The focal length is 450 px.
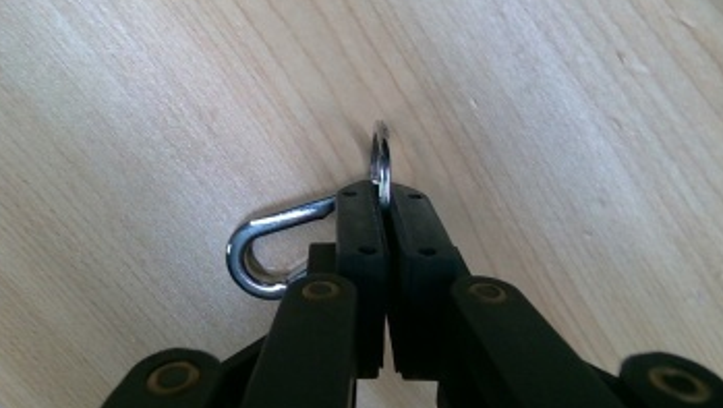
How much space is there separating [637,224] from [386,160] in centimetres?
7.1

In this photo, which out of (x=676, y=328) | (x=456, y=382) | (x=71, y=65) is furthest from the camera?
(x=676, y=328)

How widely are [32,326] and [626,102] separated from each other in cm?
16.9

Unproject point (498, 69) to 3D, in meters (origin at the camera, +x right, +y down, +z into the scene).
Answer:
(0.034, -0.033, 0.113)

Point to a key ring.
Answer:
(380, 152)

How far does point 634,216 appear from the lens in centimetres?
12.3

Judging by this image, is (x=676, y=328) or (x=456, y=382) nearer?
(x=456, y=382)

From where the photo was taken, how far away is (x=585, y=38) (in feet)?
0.369

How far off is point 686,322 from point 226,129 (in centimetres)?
13.7

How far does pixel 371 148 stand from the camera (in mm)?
115

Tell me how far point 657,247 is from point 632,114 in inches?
1.46

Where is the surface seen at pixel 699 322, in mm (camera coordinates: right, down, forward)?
(95, 33, 131)

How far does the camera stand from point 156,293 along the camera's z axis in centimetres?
12.0

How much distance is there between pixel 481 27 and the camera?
111mm

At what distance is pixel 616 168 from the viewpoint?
120 mm

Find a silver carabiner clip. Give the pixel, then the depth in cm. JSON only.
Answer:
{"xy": [259, 257], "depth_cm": 12.0}

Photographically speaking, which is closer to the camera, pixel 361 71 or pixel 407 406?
pixel 361 71

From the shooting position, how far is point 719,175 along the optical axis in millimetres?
122

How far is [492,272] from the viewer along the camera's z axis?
124 millimetres
